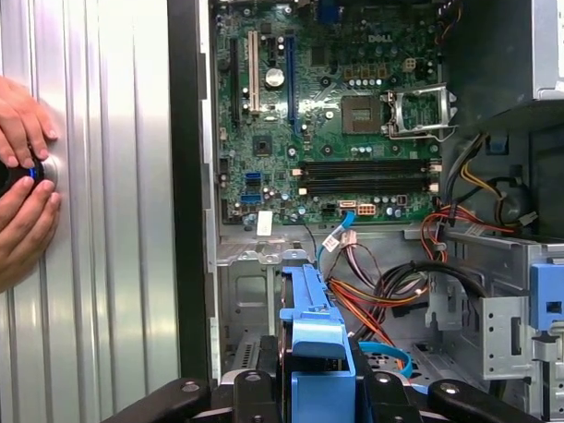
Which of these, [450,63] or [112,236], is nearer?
[450,63]

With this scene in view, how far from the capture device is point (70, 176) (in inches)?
16.70

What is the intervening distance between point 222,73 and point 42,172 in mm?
229

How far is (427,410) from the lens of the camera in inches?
4.10

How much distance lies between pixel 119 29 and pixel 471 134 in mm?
415

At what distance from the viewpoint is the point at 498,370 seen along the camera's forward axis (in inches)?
10.30

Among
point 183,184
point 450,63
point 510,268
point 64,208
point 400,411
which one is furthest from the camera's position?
point 64,208

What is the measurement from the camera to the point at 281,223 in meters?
0.406

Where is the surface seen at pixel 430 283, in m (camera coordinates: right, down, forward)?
(0.149, 0.072, 0.363)

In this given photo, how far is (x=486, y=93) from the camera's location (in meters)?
0.320

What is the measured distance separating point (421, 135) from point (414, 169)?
3.8cm

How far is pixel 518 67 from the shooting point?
0.276m

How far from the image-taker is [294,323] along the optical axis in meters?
0.125

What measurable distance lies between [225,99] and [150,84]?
95 mm

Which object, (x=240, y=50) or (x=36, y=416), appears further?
(x=36, y=416)

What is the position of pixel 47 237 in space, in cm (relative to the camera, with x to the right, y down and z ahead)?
(-26.7, 3.0, 41.4)

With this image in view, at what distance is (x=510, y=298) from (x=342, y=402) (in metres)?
0.207

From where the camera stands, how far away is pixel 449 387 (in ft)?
0.346

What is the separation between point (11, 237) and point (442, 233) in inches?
17.87

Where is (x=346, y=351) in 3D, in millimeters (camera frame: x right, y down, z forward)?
(22, 47, 122)

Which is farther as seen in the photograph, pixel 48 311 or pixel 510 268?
pixel 48 311

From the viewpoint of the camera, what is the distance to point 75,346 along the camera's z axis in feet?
1.402

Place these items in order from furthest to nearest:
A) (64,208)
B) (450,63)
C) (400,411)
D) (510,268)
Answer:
(64,208)
(450,63)
(510,268)
(400,411)
